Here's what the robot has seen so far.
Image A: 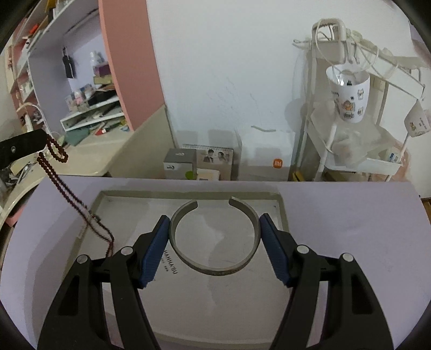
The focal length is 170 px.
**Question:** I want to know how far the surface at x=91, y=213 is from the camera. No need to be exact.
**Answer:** The camera is separated from the surface at x=91, y=213 by 22 cm.

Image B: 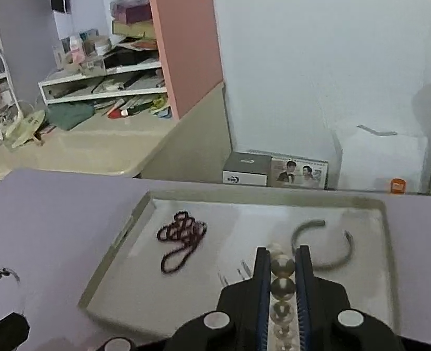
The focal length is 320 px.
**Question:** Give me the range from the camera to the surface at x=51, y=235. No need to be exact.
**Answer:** Seen from the camera, the surface at x=51, y=235 lies at a depth of 43 cm.

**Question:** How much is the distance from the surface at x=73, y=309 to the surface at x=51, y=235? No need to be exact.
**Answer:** distance from the surface at x=73, y=309 to the surface at x=51, y=235 is roughly 15 cm

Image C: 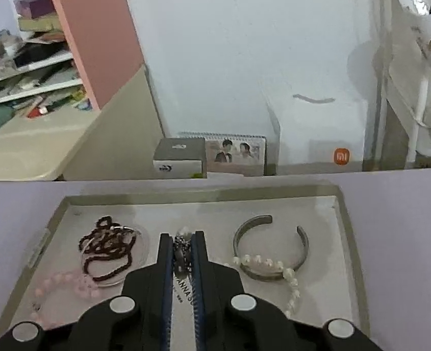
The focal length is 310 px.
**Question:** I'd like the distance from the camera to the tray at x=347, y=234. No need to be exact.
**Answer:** In this image, the depth of the tray at x=347, y=234 is roughly 25 cm.

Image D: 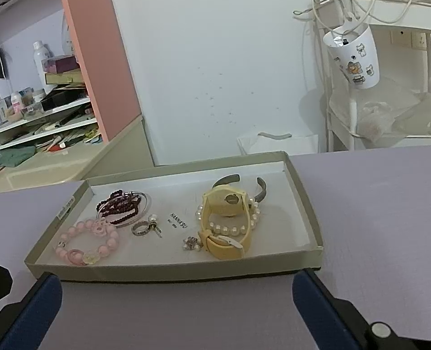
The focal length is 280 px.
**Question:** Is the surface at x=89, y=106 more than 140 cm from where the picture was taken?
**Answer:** Nope.

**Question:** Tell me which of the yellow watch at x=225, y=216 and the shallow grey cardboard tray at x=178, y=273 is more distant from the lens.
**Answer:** Seen from the camera, of the yellow watch at x=225, y=216 and the shallow grey cardboard tray at x=178, y=273 the further one is the yellow watch.

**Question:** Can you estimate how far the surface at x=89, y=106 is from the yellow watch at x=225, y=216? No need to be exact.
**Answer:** Measured point to point, the yellow watch at x=225, y=216 and the surface at x=89, y=106 are 67 cm apart.

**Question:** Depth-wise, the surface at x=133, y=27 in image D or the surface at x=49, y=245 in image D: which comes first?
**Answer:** Of the surface at x=133, y=27 in image D and the surface at x=49, y=245 in image D, nearest the camera position is the surface at x=49, y=245 in image D.

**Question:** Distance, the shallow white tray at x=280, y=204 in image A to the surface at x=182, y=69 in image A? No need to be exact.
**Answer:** The distance of the shallow white tray at x=280, y=204 in image A from the surface at x=182, y=69 in image A is about 60 cm.

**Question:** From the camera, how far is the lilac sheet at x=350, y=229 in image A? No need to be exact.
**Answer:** The distance from the camera to the lilac sheet at x=350, y=229 in image A is 18 cm.

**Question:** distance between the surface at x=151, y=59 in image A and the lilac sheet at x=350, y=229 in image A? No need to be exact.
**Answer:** The straight-line distance between the surface at x=151, y=59 in image A and the lilac sheet at x=350, y=229 in image A is 75 cm.

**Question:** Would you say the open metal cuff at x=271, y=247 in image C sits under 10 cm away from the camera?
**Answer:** Nope.

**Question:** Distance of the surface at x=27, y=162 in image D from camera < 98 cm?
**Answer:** Yep.

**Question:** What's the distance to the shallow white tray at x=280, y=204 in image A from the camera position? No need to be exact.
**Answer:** The scene depth at the shallow white tray at x=280, y=204 in image A is 21 cm.

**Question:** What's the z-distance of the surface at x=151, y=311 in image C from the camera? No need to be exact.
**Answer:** From the look of it, the surface at x=151, y=311 in image C is 8 cm from the camera.

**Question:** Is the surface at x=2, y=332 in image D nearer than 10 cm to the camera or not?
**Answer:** Yep.

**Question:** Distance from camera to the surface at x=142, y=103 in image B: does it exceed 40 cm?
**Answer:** Yep.

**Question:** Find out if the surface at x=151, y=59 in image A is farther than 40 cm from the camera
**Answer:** Yep.

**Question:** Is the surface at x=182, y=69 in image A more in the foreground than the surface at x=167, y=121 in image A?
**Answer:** Yep.

